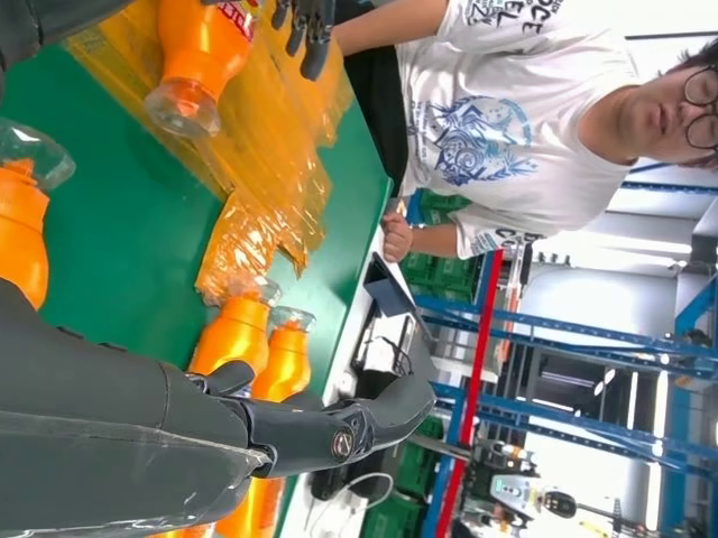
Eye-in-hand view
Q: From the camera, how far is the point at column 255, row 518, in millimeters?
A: 550 millimeters
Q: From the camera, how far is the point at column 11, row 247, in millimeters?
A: 251 millimeters
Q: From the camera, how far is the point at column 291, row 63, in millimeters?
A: 598 millimeters
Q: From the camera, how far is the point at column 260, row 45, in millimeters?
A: 532 millimeters
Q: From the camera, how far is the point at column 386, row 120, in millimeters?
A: 950 millimeters
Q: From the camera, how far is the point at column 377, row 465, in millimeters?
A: 925 millimeters
